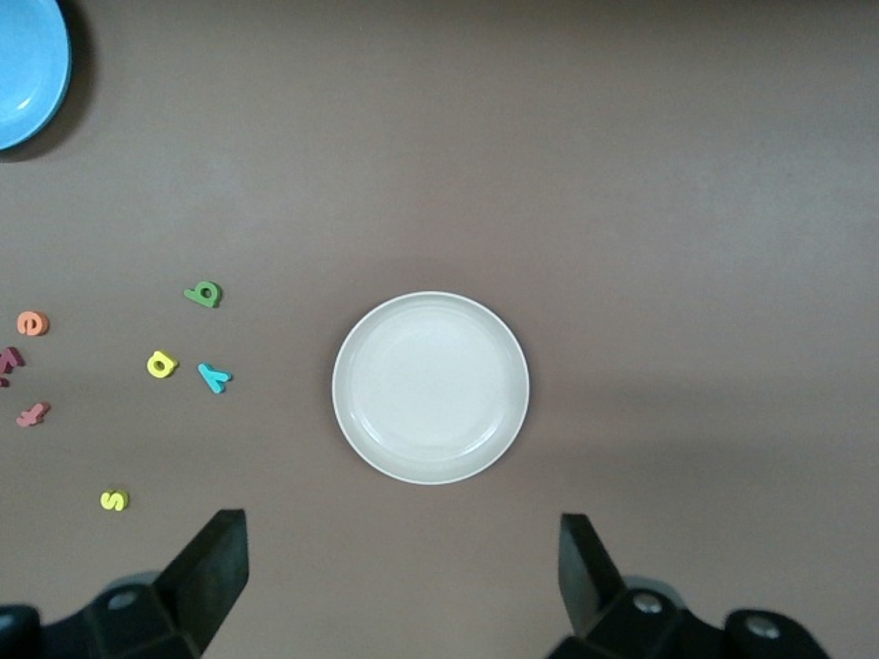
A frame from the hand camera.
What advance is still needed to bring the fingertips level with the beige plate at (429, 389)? Approx. 0.388 metres.
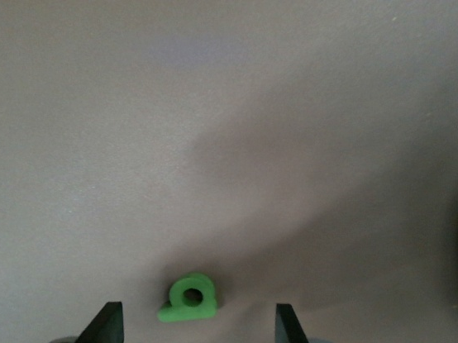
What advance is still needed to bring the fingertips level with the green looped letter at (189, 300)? Approx. 0.013 metres.
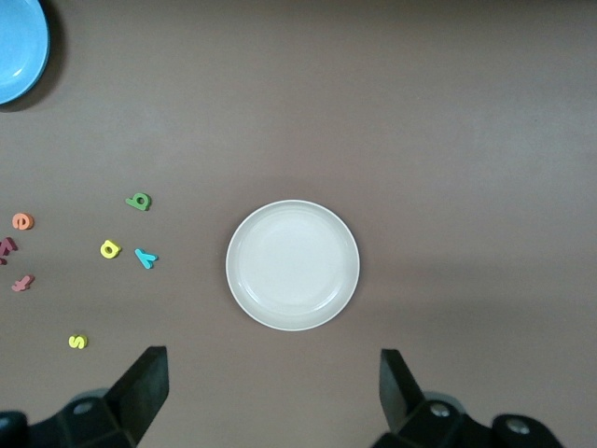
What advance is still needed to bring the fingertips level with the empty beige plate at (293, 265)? Approx. 0.388 metres.
